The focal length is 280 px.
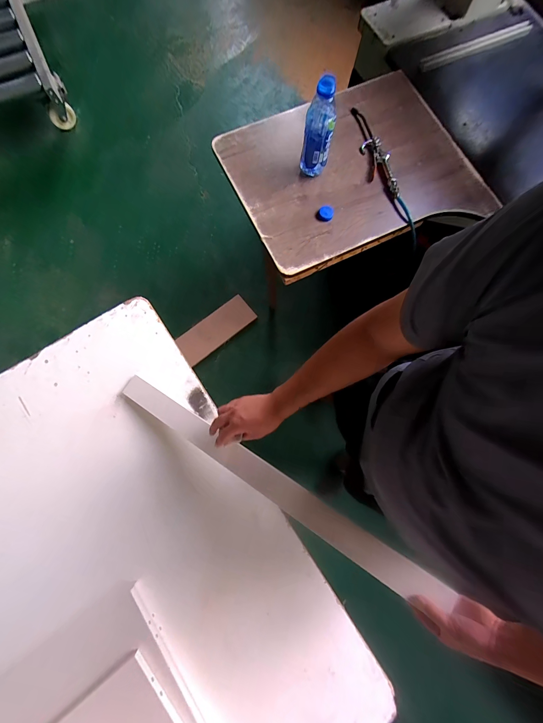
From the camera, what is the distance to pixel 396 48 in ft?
2.695

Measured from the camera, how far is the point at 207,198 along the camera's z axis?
1.717 m

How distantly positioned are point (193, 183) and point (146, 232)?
1.332 ft

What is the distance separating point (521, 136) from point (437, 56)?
0.314m

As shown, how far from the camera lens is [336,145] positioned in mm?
779

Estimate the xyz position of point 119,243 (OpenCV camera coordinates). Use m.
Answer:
(-0.858, -0.662, 1.600)

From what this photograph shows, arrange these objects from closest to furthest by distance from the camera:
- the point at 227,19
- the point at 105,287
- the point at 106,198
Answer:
the point at 105,287 < the point at 106,198 < the point at 227,19

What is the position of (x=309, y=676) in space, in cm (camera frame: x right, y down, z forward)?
(8.6, 71.9, 64.9)

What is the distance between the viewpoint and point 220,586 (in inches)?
27.04

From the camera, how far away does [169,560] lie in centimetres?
68.4

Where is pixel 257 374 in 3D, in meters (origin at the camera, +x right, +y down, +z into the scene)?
(-0.076, 0.067, 1.504)

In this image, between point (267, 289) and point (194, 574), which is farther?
point (267, 289)

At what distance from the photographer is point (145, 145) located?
1675 mm

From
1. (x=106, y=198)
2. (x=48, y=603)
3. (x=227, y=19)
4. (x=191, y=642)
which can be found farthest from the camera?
(x=227, y=19)

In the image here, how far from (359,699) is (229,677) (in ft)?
0.977

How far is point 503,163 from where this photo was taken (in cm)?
81.2

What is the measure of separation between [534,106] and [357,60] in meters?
0.596

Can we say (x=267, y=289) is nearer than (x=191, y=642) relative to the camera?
No

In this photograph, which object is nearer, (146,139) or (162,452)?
(162,452)

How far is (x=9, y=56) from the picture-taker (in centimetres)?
145.4

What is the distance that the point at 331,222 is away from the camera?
758 mm

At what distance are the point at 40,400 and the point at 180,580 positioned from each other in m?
0.584

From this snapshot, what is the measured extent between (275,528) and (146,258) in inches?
57.03
